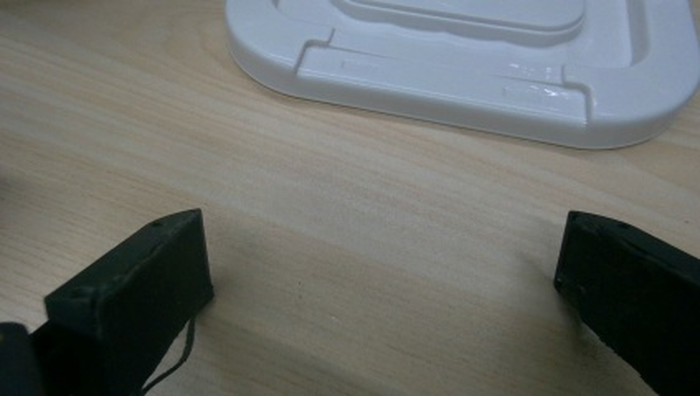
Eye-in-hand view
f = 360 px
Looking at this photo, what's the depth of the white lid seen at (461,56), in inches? The camera is 5.0 in from the white lid seen at (461,56).
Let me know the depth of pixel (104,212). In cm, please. Estimated at 10.7 cm.
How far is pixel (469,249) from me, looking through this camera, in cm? Maybe 10.2 cm.
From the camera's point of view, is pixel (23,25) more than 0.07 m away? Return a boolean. true
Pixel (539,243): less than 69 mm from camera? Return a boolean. false
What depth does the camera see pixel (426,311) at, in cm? 9.4 cm, roughly.
